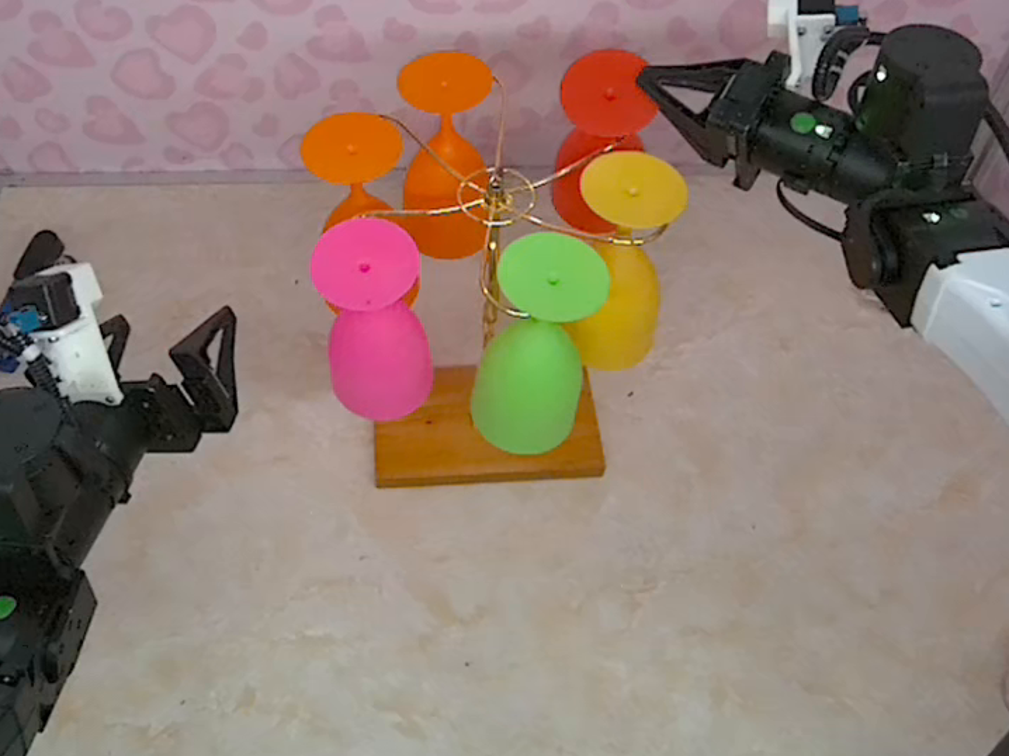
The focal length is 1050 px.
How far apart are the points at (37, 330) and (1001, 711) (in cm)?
80.1
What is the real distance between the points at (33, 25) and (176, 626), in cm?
62.9
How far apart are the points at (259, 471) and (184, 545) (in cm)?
9.7
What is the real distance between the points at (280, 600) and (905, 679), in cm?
52.5
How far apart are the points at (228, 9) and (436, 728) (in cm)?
71.6
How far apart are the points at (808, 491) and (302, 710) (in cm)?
49.5
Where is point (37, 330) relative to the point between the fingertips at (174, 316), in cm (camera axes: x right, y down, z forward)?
-5.4, 0.2, -13.1
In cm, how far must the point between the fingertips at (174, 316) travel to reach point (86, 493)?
16.6
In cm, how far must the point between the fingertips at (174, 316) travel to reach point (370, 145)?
19.0
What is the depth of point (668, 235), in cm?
72.7
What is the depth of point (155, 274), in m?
1.136
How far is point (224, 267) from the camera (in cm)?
115.2
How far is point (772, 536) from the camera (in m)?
0.951
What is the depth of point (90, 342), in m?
0.659
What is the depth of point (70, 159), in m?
1.246
